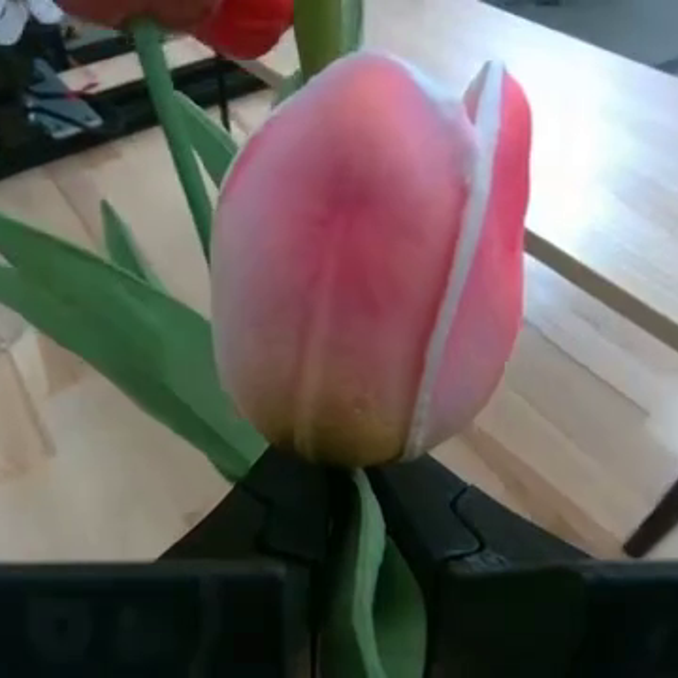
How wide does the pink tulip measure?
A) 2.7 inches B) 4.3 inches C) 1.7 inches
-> C
